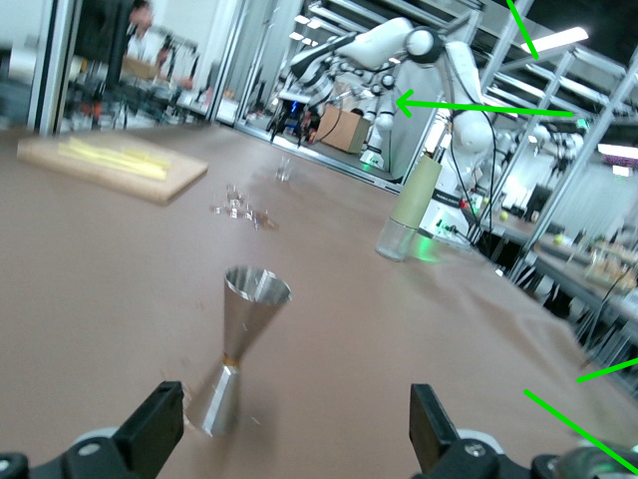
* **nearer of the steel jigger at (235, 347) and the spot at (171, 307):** steel jigger at (235, 347)
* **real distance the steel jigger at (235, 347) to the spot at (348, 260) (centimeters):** 49.3
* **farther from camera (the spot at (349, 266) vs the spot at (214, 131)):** spot at (214, 131)
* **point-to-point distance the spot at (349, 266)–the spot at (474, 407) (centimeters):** 34.2
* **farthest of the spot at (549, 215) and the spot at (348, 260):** spot at (549, 215)
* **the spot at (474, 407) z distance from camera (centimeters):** 43.8
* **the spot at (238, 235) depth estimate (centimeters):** 65.5
